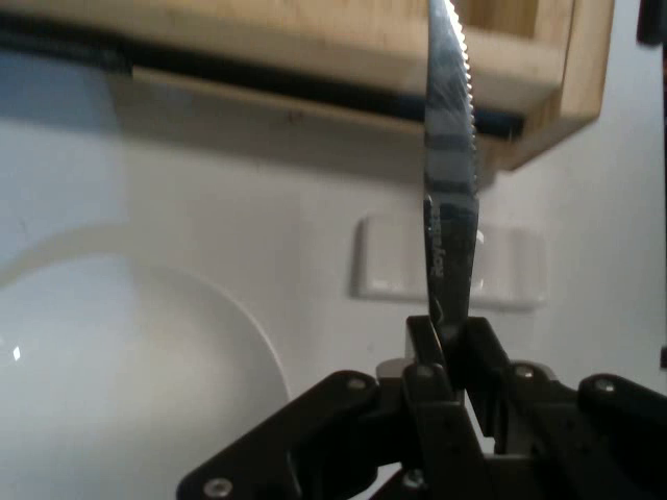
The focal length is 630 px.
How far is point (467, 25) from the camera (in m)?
0.35
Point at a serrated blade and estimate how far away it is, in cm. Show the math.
Location: (450, 172)
Edges: (425, 171), (475, 171)
Size in the image = 475 − 425 = 50 px
Physical size ≈ 1.3 cm
Depth = focal length × physical size / size in the image = 630 × 1.3 / 50 = 16.4 cm
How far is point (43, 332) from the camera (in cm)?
32.4
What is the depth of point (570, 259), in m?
0.36
